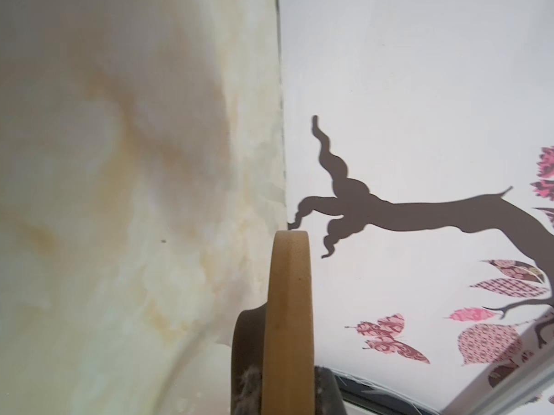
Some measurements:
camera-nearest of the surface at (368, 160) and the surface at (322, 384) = surface at (322, 384)
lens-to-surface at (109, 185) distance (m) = 0.135
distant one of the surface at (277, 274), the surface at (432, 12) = surface at (432, 12)
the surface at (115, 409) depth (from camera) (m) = 0.166
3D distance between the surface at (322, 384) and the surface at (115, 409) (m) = 0.143
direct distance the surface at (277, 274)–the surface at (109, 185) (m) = 0.090
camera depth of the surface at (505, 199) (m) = 0.352
